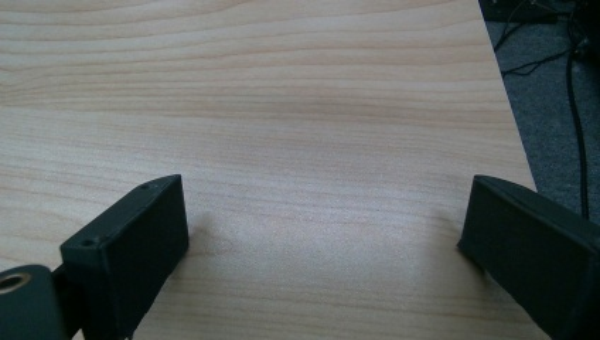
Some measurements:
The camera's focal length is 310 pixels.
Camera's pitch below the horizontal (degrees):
64°
